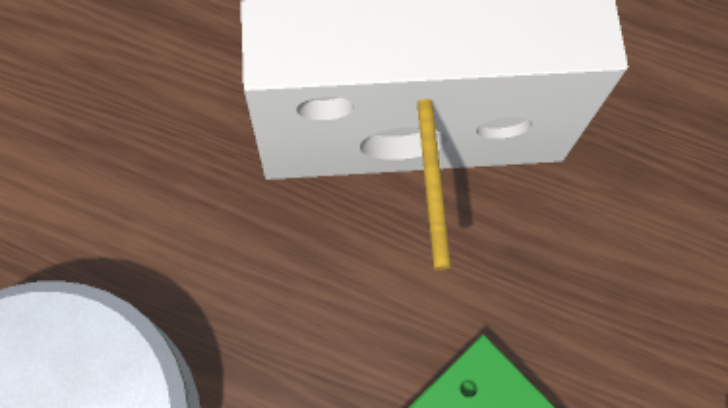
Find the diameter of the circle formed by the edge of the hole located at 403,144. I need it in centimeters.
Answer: 3
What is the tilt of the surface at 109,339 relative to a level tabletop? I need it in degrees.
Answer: 0
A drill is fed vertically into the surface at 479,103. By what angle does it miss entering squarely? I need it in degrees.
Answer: 90
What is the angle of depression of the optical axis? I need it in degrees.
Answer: 72
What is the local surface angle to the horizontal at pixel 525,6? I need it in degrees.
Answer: 0
